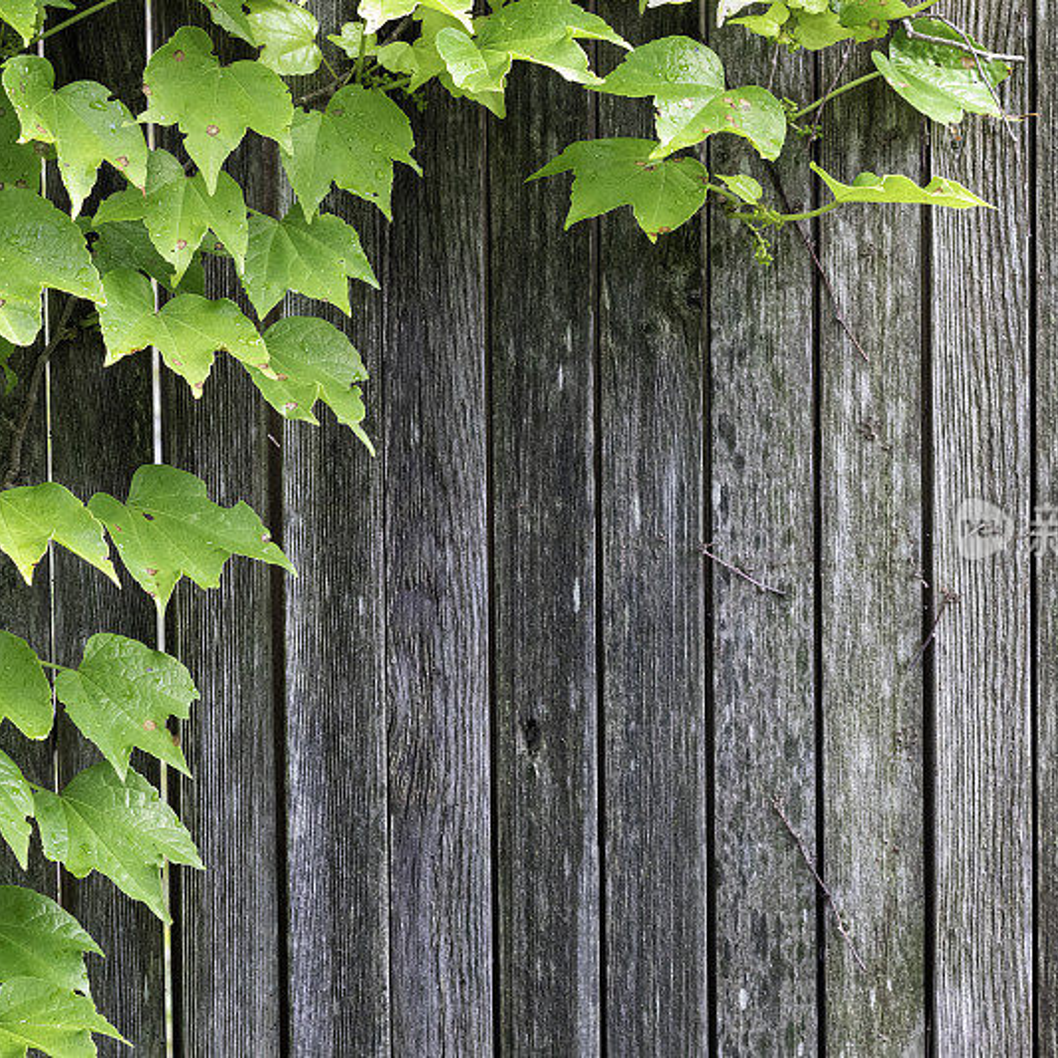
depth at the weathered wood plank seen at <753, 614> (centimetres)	154
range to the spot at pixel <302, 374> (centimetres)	142
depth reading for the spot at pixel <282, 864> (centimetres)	154
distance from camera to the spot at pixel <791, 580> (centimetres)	154
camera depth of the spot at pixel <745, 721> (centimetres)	155
